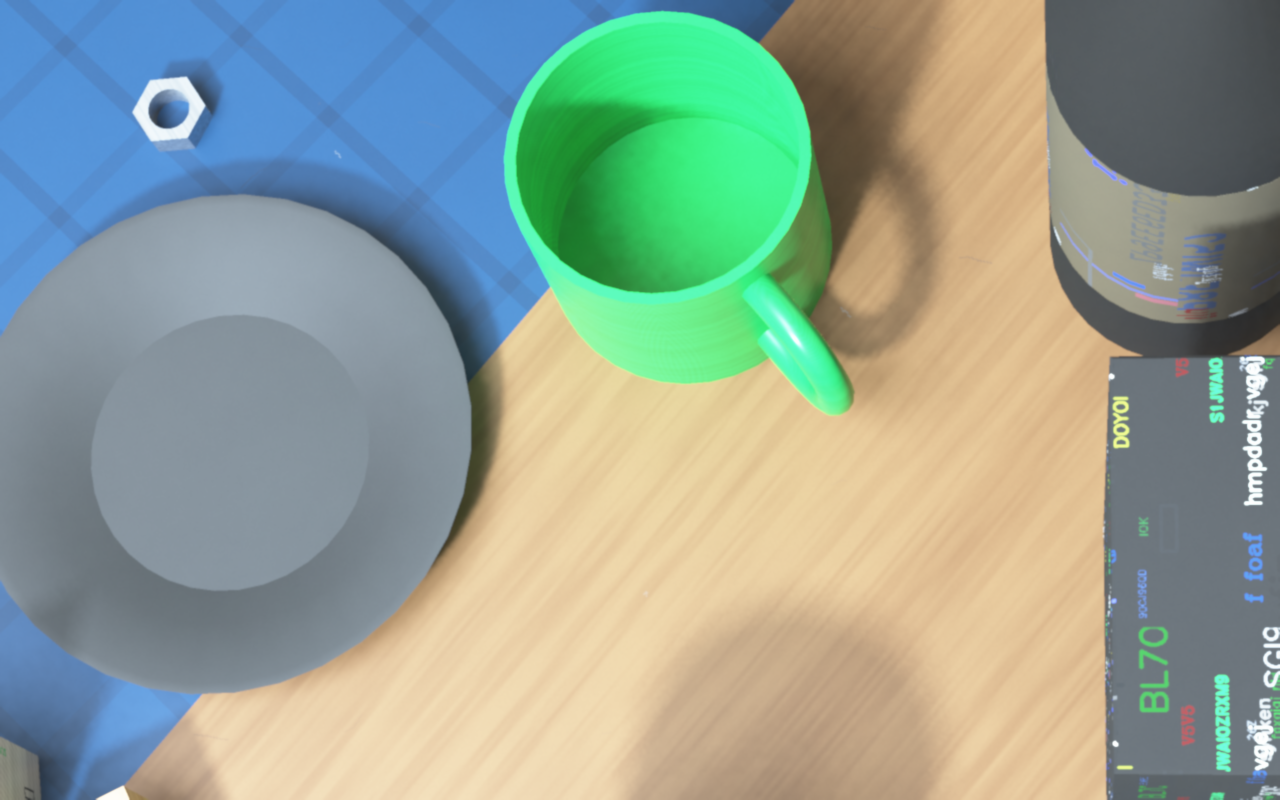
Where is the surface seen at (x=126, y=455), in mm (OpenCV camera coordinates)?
(-150, 16, 979)

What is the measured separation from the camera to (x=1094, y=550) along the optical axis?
3.083 ft

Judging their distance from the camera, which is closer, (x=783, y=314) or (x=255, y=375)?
(x=783, y=314)

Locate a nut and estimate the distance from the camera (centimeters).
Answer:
(164, 96), 100.5 centimeters

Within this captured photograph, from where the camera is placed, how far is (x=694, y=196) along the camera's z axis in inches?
38.47

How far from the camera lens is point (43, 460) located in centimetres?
97.4

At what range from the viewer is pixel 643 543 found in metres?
0.956

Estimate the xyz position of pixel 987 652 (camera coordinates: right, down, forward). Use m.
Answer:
(0.097, 0.071, 0.936)

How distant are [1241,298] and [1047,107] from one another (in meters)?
0.090

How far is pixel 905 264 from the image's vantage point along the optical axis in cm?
96.8

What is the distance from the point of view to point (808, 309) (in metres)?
0.961

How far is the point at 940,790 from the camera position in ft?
3.044

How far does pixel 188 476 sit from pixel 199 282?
0.189 feet

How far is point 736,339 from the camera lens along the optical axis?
3.066ft

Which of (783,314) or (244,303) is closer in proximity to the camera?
(783,314)

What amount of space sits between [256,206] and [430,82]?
6.7cm
